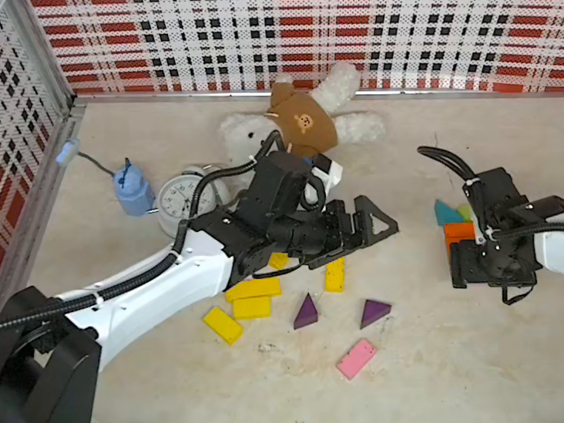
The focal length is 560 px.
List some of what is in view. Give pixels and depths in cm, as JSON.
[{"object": "teal triangle block", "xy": [442, 211], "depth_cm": 105.1}, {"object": "orange block", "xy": [451, 229], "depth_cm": 101.4}, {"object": "white alarm clock", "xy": [175, 197], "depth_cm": 102.7}, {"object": "yellow long block", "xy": [255, 287], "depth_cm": 94.8}, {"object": "blue cable connector", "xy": [132, 188], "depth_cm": 98.6}, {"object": "yellow upright long block", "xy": [336, 271], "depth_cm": 95.8}]
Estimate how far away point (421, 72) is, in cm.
126.4
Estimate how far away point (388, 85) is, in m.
1.284
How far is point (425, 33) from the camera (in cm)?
118.2
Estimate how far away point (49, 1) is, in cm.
108.2
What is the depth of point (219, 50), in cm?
120.4
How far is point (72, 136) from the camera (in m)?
1.194
